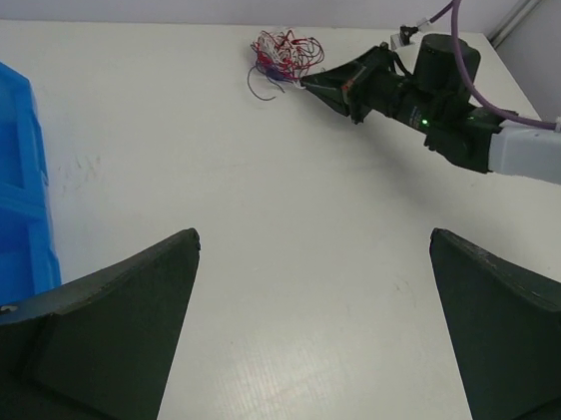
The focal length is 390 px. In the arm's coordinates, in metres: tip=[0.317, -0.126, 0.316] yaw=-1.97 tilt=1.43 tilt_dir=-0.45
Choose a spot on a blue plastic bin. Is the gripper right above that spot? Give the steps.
Blue plastic bin: pixel (32, 265)
Going straight down, the gripper lands at: (215, 353)
Gap right in the picture ≈ -0.165 m
Gap up in the picture ≈ 0.052 m
Picture right, in the arm's axes = (cos(yaw), sin(yaw)) = (cos(-1.97), sin(-1.97)) = (-0.389, -0.921)
Picture up, in the arm's axes = (-sin(yaw), cos(yaw)) = (0.921, -0.389)
Move = gap right × picture right + gap up × picture up = -0.165 × (-0.389, -0.921) + 0.052 × (0.921, -0.389) = (0.112, 0.132) m
Goal = tip + move = (0.317, -0.126) + (0.112, 0.132) = (0.429, 0.006) m
Length of the move = √(0.112² + 0.132²) = 0.173 m
Lined up (within 0.02 m)? 0.173 ≥ 0.02, so no
